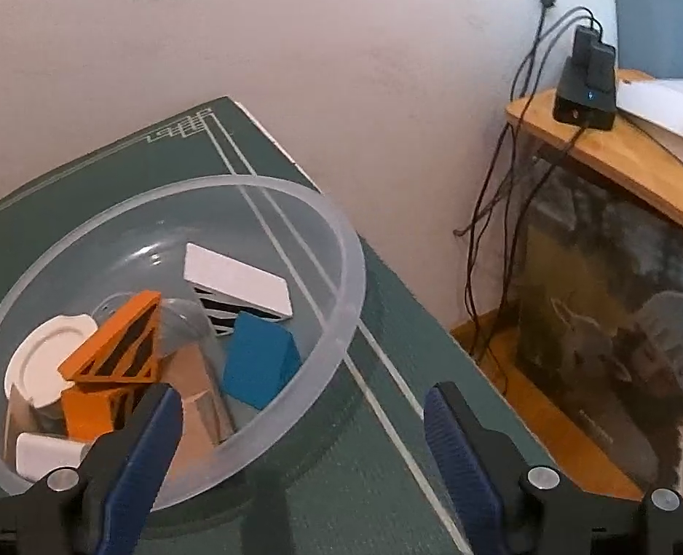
From where the picture was taken, the spot at pixel (90, 440) is about 158 mm away.
The distance from the camera to the spot at pixel (385, 273) is 237 mm.
Between the spot at pixel (25, 318) and the spot at pixel (373, 517), the more distant from the lens is the spot at pixel (25, 318).
In terms of distance to the camera, between the spot at pixel (76, 23) and the spot at pixel (364, 135) the larger belongs to the spot at pixel (364, 135).
